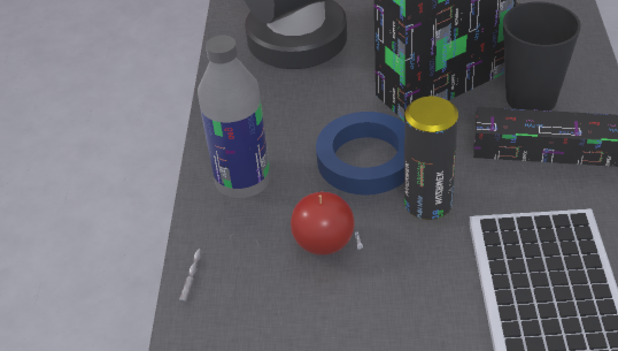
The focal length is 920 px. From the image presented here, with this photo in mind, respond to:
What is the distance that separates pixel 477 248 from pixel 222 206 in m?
0.284

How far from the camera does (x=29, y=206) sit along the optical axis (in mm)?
2143

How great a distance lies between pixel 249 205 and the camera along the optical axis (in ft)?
3.327

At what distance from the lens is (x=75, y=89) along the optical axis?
8.026ft

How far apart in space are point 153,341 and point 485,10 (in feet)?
1.726

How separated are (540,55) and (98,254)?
4.181 feet

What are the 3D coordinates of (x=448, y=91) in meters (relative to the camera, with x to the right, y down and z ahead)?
(0.170, -0.102, 1.108)

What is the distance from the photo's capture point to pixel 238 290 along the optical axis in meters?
0.929

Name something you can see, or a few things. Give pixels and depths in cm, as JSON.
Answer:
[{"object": "bottle", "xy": [233, 122], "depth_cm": 94.6}, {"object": "can", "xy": [430, 157], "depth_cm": 91.1}]

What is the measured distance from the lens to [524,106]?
1.083 metres

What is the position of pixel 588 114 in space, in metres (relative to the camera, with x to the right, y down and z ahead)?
(0.316, -0.069, 1.025)

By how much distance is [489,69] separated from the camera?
44.38 inches

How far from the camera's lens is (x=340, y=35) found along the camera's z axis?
3.878ft

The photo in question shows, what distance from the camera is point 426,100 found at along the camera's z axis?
36.02 inches
